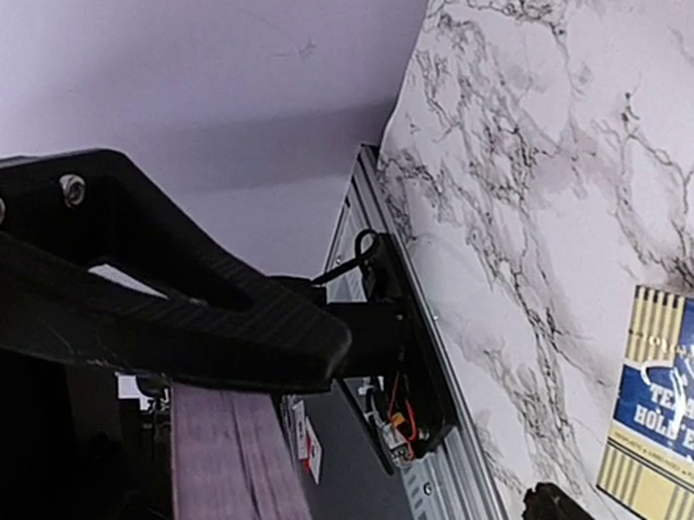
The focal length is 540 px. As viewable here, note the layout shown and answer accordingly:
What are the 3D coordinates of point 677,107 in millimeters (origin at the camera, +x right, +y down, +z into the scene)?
(138, -62, 192)

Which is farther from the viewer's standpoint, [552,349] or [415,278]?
[415,278]

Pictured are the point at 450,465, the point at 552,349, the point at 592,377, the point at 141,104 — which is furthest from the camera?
the point at 141,104

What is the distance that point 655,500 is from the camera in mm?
172

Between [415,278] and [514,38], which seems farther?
[415,278]

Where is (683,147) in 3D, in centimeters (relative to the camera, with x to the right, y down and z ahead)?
(13.8, -4.5, 19.0)

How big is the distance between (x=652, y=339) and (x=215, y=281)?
0.169 meters

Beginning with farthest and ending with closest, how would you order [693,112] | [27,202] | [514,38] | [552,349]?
[514,38], [552,349], [693,112], [27,202]

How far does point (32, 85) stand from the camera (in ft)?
1.451

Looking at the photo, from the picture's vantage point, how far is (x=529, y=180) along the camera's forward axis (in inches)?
11.67

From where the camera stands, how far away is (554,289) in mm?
274

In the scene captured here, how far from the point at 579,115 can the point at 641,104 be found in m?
0.043

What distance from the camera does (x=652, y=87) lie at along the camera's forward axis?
20.5 centimetres

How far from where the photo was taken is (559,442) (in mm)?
260

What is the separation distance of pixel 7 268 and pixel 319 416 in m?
0.673

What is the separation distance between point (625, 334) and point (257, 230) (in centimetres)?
48.7

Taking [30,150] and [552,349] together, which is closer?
[552,349]

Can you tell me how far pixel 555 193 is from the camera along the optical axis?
10.79 inches

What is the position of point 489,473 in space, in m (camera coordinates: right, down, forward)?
(0.091, 0.136, 0.321)

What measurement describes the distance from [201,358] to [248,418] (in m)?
0.011

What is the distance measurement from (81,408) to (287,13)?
416 mm

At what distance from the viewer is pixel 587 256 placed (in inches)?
9.79

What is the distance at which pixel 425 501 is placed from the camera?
40.3cm
